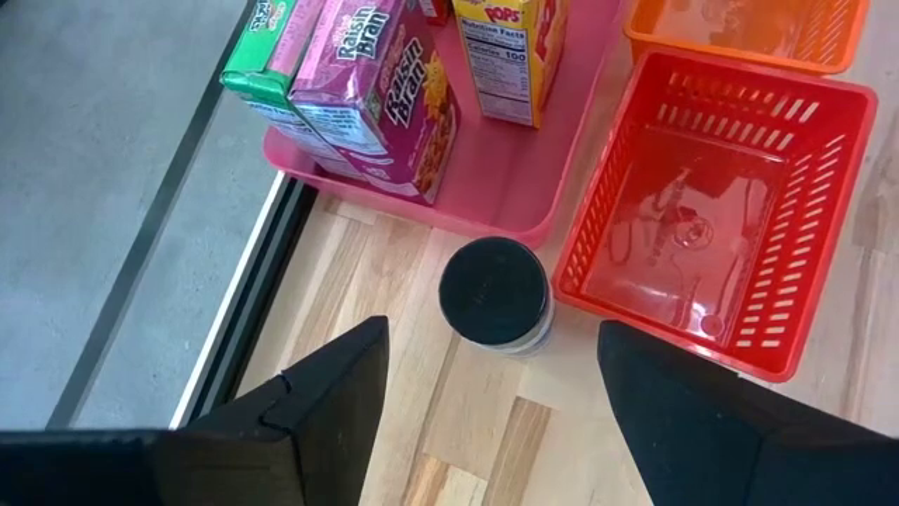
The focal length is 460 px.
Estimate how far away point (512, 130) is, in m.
0.320
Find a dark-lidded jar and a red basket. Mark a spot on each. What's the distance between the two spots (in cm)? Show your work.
Dark-lidded jar: pixel (493, 293), depth: about 18.2 cm
Red basket: pixel (717, 241), depth: about 27.0 cm
Offset across the image: about 14.3 cm
Depth offset = 27.0 - 18.2 = 8.8 cm
Distance = sqrt(offset across the image^2 + depth offset^2) = sqrt(14.3^2 + 8.8^2) = 16.8 cm
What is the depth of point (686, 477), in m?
0.074
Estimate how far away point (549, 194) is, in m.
0.302
